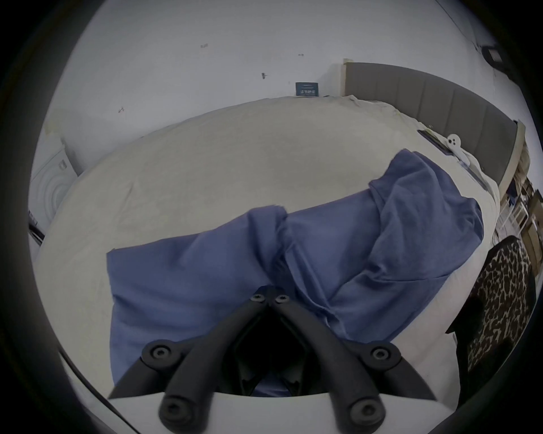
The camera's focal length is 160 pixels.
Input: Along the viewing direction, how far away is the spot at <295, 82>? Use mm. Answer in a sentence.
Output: The spot at <295, 82> sits 832 mm from the camera.
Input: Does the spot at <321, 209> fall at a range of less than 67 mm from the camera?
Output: No
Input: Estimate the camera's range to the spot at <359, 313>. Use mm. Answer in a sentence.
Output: The z-distance from the camera to the spot at <359, 313> is 90 mm.
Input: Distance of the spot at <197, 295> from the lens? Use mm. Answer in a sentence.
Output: The camera sees the spot at <197, 295> at a depth of 106 mm.
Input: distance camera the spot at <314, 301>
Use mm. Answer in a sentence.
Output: The scene depth at the spot at <314, 301> is 102 mm.
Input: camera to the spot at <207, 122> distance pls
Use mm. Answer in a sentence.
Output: From the lens, the spot at <207, 122> is about 506 mm away.
